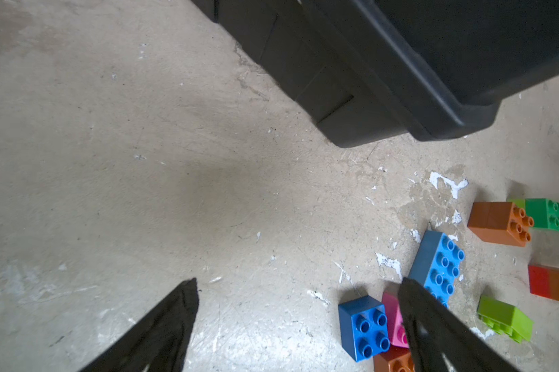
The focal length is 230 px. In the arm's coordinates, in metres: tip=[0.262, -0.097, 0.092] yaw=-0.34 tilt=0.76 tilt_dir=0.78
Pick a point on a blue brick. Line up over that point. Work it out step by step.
Blue brick: pixel (364, 328)
Spot straight below the gripper: (259, 258)
Error right in the image ~ 0.078 m
Error up in the image ~ -0.049 m
Image right, in the arm's axes = (cos(yaw), sin(yaw)) = (cos(-0.34), sin(-0.34)) = (0.943, -0.333)
Image up, in the arm's axes = (-sin(yaw), cos(yaw)) = (0.333, 0.943)
Move = error right * image right + error up * image up = 0.078 * (0.943, -0.333) + (-0.049) * (0.333, 0.943) = (0.057, -0.072) m
Goal = tip + move = (0.262, -0.097) + (0.057, -0.072) = (0.319, -0.169) m
Length of the move = sqrt(0.057**2 + (-0.072)**2) = 0.092 m
Lined up before the move (within 0.02 m)? 0.092 >= 0.02, so no
